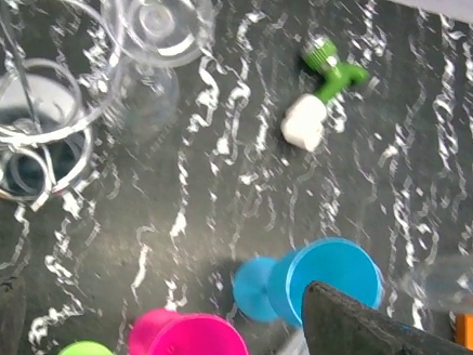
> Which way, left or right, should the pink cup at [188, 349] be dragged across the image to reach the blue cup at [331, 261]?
Right
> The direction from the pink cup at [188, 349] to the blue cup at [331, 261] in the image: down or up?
Up
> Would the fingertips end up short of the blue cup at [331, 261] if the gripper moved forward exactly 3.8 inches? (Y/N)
Y
